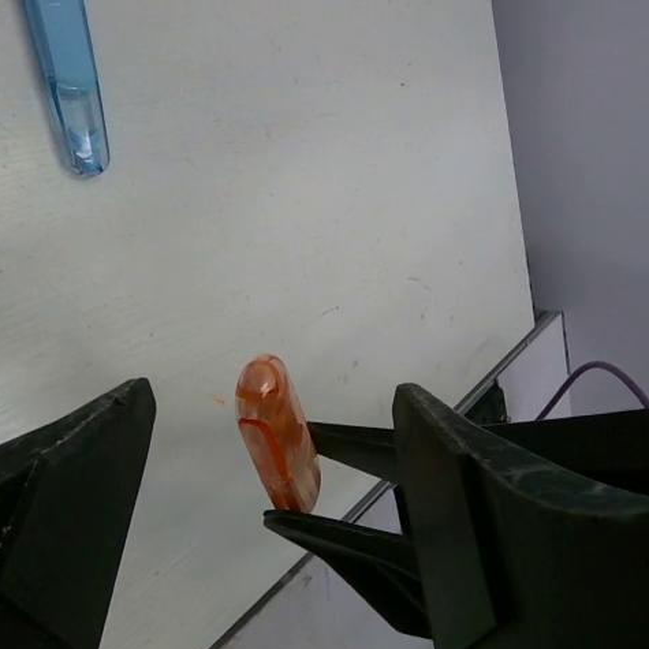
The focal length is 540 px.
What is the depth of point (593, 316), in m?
0.669
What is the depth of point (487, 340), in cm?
57.0
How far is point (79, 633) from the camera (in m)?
0.104
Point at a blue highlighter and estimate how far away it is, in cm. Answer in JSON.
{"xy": [71, 96], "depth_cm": 24.6}
